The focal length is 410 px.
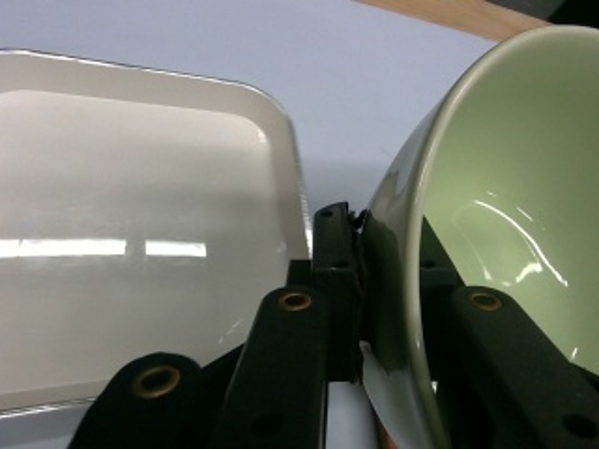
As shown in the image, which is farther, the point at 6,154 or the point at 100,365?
the point at 6,154

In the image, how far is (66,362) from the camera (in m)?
0.15

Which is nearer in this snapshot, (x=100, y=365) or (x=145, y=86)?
(x=100, y=365)

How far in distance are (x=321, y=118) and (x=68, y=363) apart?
180 millimetres

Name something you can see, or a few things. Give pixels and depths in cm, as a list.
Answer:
- white square dish [102, 214]: 18.2 cm

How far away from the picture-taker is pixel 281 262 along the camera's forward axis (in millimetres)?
199

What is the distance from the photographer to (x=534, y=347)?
5.8cm

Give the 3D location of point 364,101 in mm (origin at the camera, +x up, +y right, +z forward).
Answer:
(82, 43, 269)

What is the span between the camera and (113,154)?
0.642ft

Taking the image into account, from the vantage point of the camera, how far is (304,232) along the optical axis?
0.641 ft

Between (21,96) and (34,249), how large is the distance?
0.08 meters

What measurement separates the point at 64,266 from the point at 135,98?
93 millimetres

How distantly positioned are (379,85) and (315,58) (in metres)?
0.05

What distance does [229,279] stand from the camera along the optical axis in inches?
7.39

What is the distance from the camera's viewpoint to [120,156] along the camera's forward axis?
0.20 metres

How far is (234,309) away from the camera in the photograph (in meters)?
0.18

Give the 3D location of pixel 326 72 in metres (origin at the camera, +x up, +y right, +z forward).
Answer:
(0.102, 0.018, 0.269)

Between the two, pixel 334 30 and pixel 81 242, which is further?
pixel 334 30
